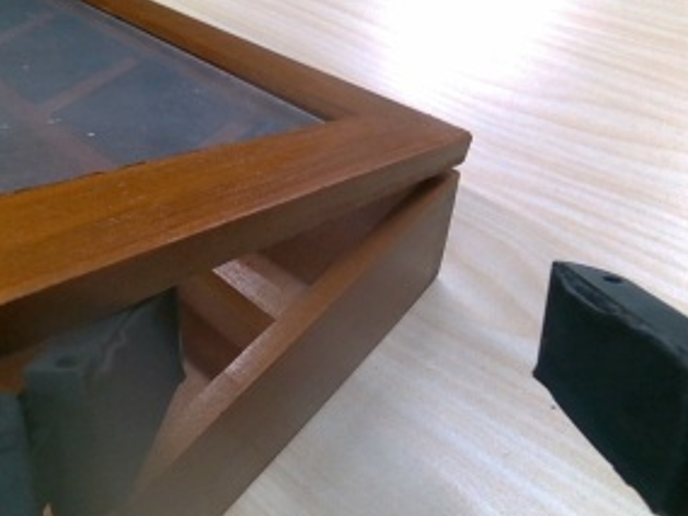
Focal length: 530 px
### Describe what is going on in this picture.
A brown wooden box with a clear panel in its lid sits with the lid partly raised, showing dividers inside. Two dark gripper fingers reach in from the lower part of the view, one of them at the opening under the lid. Bright light reflects off the surface behind the box.

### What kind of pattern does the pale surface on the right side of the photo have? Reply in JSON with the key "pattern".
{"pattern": "wood grain"}

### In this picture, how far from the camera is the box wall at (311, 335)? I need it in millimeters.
About 116 millimeters

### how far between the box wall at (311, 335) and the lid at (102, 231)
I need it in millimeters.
About 54 millimeters

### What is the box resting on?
A light wooden tabletop

